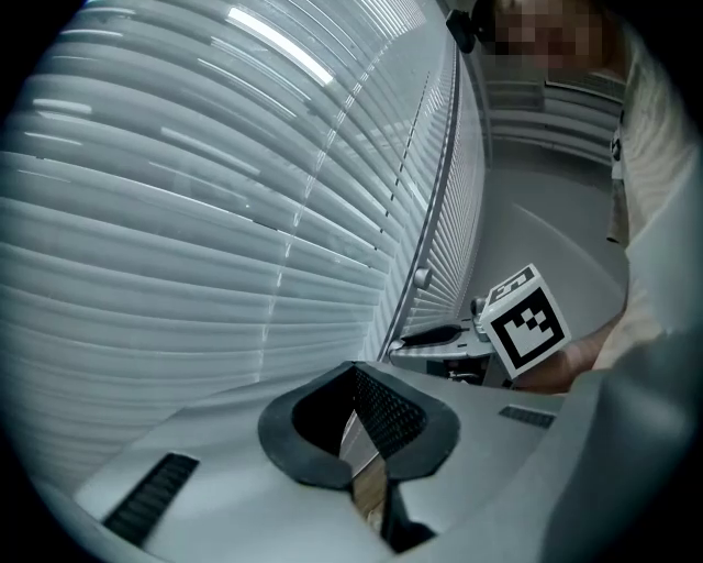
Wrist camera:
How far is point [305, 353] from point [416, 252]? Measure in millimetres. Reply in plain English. As the crow flies, point [305, 353] to point [416, 252] is 201 millimetres.
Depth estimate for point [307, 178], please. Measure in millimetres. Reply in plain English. The depth of point [307, 178] is 129 millimetres.
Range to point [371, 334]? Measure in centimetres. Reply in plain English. From where the picture was taken, point [371, 334] is about 24.6 centimetres away.
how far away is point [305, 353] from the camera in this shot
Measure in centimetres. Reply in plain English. From the lens, point [305, 353] is about 17.9 centimetres away.
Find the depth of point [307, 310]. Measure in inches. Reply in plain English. Looking through the camera, point [307, 310] is about 6.6 inches away.
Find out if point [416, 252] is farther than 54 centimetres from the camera no
